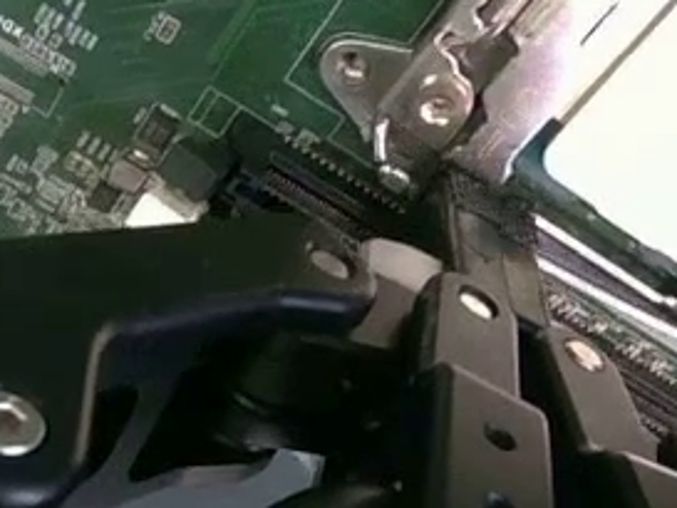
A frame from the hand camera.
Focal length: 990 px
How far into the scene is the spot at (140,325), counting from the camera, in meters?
0.092 meters

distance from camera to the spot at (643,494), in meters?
0.096 meters

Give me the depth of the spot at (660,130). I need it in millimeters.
141 millimeters

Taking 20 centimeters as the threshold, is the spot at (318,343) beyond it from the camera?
No

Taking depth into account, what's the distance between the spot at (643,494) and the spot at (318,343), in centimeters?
3.8 centimeters

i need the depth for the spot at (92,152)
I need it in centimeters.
16.1 centimeters

